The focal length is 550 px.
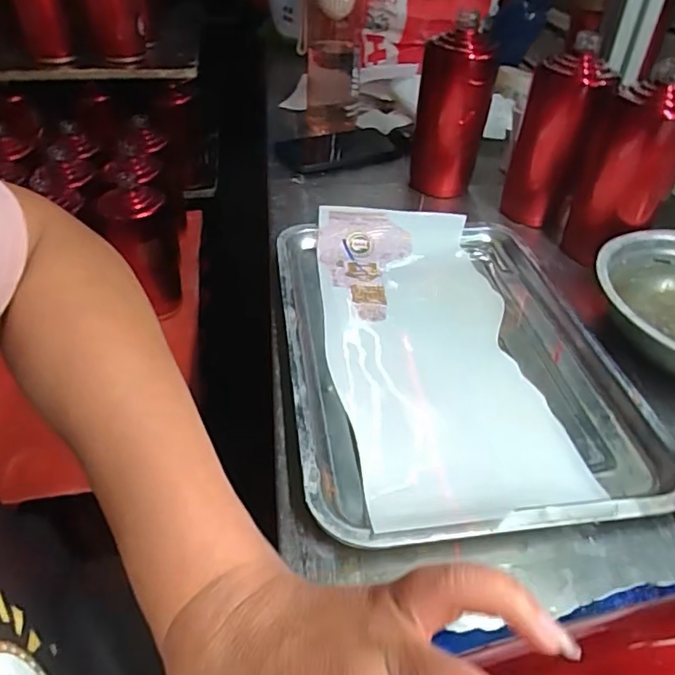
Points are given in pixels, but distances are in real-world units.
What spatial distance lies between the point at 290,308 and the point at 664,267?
1.232 feet

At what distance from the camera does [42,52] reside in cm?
93.6

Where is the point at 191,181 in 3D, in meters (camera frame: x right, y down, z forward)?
(-0.273, -0.293, 1.025)

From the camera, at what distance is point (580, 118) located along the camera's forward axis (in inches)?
22.11

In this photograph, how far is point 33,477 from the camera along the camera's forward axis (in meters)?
0.332

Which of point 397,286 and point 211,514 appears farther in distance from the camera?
point 397,286

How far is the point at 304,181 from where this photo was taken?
682mm

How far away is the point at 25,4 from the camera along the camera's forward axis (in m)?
0.922

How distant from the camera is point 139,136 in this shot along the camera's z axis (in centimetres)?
83.5

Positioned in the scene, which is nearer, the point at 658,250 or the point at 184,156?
the point at 658,250

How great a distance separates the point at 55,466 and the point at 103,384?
0.387ft

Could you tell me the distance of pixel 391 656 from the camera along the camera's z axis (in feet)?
0.571

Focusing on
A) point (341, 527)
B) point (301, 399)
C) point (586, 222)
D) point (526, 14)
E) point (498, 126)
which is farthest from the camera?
point (526, 14)

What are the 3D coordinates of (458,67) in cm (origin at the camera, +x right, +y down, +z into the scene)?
(13.4, -29.9, 59.3)

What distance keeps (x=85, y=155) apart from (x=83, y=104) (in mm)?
171

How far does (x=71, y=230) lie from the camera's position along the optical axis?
30.3 centimetres

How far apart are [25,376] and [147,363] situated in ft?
0.200

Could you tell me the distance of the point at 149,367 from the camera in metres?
0.263

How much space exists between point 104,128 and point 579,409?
0.897 metres

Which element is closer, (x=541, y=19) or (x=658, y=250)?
(x=658, y=250)

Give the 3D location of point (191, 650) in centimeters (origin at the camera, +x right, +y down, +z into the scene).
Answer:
(-5.1, 10.9, 19.6)

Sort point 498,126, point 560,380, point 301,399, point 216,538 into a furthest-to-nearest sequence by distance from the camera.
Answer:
point 498,126 → point 560,380 → point 301,399 → point 216,538

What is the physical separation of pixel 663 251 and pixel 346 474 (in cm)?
40.0
